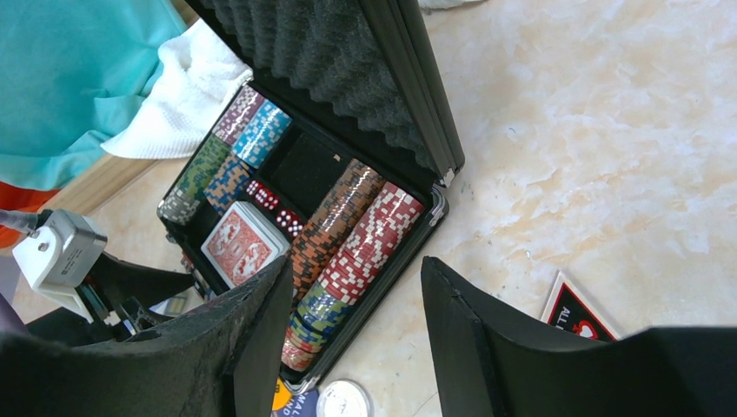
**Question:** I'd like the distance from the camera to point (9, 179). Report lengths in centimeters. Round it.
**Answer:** around 50 centimeters

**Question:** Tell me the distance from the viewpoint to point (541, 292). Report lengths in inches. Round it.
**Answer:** around 11 inches

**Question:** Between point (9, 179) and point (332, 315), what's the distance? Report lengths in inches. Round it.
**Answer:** around 20 inches

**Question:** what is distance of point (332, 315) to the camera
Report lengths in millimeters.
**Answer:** around 305 millimeters

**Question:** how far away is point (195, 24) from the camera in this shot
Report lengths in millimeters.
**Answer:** around 521 millimeters

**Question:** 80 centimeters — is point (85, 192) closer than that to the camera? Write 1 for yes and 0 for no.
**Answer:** 1

